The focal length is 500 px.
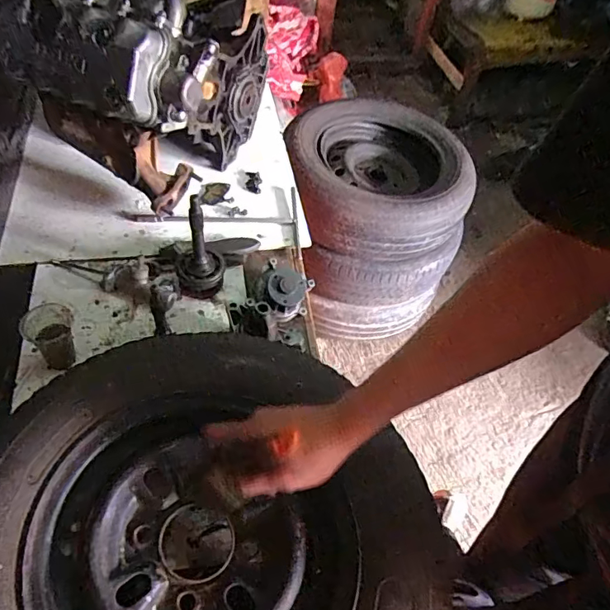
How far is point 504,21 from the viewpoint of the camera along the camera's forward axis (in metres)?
2.288

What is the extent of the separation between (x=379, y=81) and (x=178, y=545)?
232.0 cm

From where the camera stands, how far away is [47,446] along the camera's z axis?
1.649ft

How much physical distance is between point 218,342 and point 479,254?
1.480 meters

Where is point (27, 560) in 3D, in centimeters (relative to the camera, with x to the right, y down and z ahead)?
(-27.2, 25.1, 44.9)

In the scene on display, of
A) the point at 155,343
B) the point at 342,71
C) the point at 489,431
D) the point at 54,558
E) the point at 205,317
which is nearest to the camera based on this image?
the point at 54,558

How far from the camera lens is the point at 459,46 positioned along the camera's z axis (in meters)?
2.247

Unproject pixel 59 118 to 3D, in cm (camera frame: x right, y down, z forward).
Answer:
(-44.2, -33.4, 87.7)

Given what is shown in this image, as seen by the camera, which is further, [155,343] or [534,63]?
[534,63]

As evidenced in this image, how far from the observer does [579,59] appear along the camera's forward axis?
93.72 inches

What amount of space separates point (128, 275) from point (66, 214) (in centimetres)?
23.0

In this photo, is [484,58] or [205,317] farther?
[484,58]

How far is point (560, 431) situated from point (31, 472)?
0.592 m

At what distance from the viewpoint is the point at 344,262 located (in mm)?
1348

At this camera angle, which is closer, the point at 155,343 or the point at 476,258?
the point at 155,343

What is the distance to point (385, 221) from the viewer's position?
4.051ft

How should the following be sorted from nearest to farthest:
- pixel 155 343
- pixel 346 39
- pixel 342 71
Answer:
pixel 155 343
pixel 342 71
pixel 346 39

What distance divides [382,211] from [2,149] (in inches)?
31.69

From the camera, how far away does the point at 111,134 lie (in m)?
0.824

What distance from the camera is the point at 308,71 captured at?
2.108 m

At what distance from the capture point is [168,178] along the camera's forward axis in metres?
0.897

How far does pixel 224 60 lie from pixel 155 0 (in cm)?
14.6

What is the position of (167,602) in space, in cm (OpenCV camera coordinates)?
(-13.4, 29.0, 45.4)
